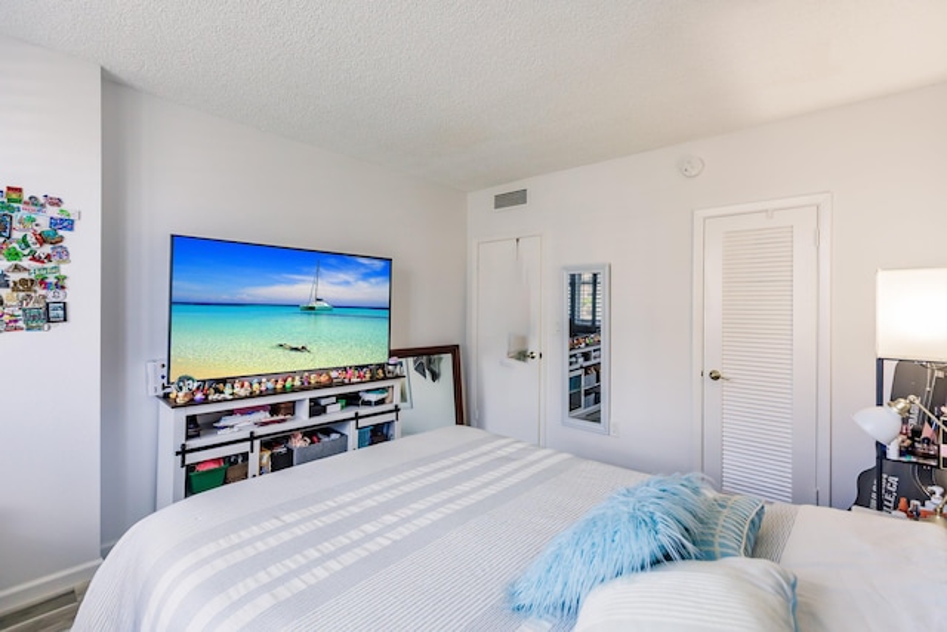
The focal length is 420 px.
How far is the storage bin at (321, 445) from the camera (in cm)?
273.0
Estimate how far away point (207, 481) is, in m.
2.266
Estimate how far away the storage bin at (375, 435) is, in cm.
313.7
